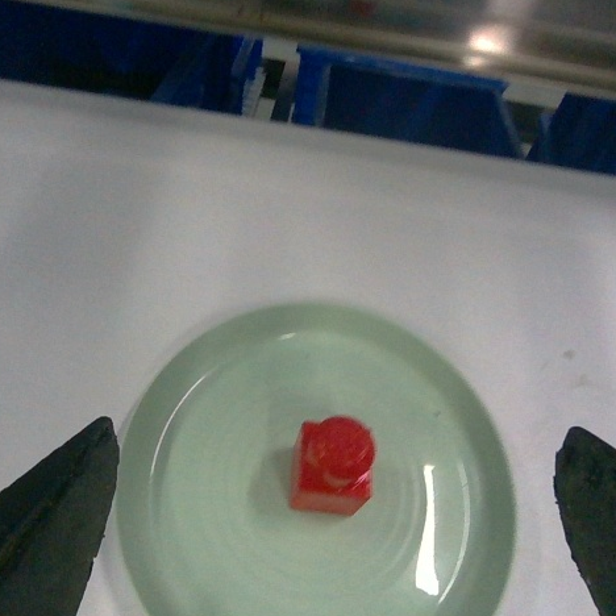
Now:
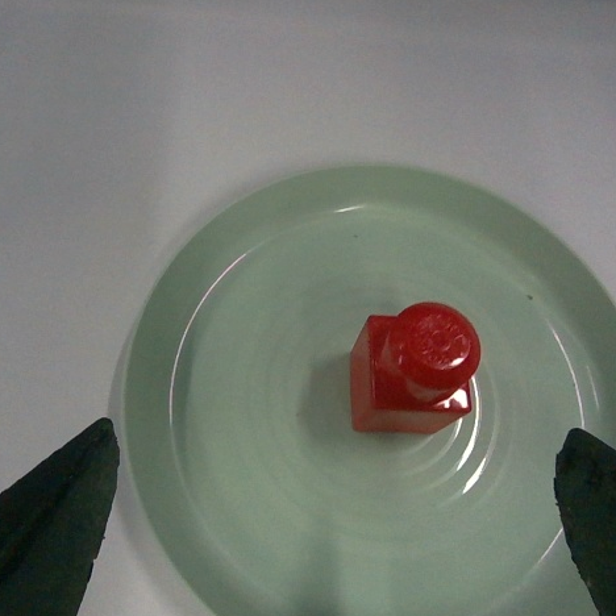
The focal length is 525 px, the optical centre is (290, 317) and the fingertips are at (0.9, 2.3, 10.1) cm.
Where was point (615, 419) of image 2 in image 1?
[490, 519]
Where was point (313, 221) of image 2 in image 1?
[275, 342]
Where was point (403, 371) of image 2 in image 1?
[321, 464]
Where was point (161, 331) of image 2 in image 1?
[149, 421]
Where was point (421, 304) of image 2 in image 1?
[338, 416]
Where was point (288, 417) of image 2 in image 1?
[241, 496]
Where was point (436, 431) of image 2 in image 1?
[351, 513]
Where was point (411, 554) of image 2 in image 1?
[328, 611]
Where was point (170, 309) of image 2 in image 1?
[158, 404]
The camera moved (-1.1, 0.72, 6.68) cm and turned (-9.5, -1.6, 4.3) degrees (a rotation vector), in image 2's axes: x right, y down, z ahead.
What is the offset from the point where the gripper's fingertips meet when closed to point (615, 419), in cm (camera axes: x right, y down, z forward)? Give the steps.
Match in image 1: (490, 519)
Lens distortion: small
Without the rotation = (490, 519) rotated by (9.5, 1.6, -4.3) degrees = (508, 411)
Disparity in x = 508 - 615 = -107 px
Pixels from centre = 508 - 290 = 218 px
Depth = (focal length · move right - pixels from centre · move ahead) / disparity = (525 · (-1.1) - 218 · 6.68) / (-107) = (-577.5 - 1456.24) / (-107) = -2033.74 / (-107) = 19.0 cm
Right of the camera ≈ 11.9 cm
Down from the camera ≈ 3.7 cm
Offset = (right, down, depth) - fingertips = (11.9, 3.7, 19.0) - (0.9, 2.3, 10.1) = (11.0, 1.4, 8.9) cm
If I closed now, would that point be between the fingertips? no
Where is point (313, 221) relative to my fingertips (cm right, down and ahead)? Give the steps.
Match in image 1: (275, 342)
Lens distortion: small
Without the rotation = (275, 342) rotated by (9.5, 1.6, -4.3) degrees = (288, 255)
Disparity in y = 255 - 221 = 34 px
Pixels from centre = 255 - 317 = -62 px
Depth = (focal length · move down - pixels from centre · move ahead) / disparity = (525 · 0.72 - (-62) · 6.68) / 34 = (378 - (-414.16)) / 34 = 792.16 / 34 = 23.3 cm
Right of the camera = (x - centre x) · depth / focal length = (313 - 290) · 23.3 / 525 = 1.0 cm
Down from the camera = (y - centre y) · depth / focal length = (221 - 317) · 23.3 / 525 = -4.3 cm
Offset = (right, down, depth) - fingertips = (1.0, -4.3, 23.3) - (0.9, 2.3, 10.1) = (0.1, -6.6, 13.2) cm
If I closed now, would that point be between the fingertips? no
